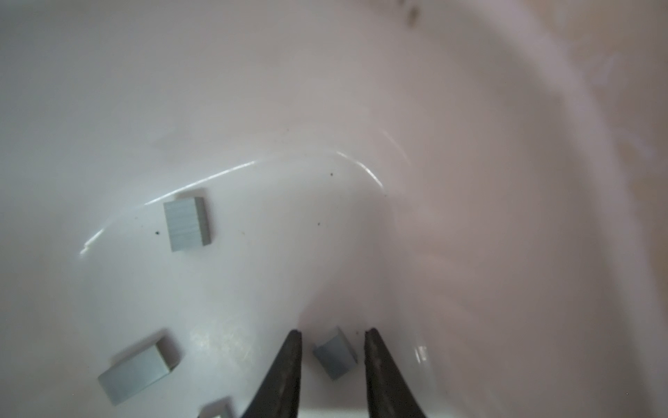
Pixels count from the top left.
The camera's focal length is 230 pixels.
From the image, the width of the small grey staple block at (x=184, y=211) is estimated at 1.5 centimeters.
